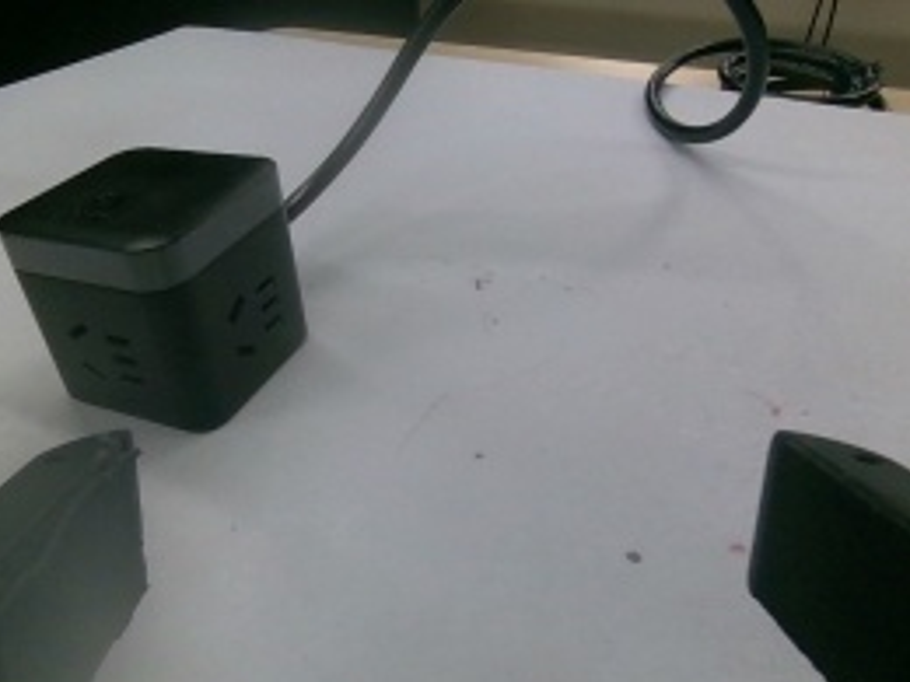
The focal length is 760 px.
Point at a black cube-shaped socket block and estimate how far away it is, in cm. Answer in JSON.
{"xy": [148, 246], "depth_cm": 17.6}
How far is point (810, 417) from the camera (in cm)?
19.0
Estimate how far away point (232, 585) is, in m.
0.167
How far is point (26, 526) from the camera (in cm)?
7.2
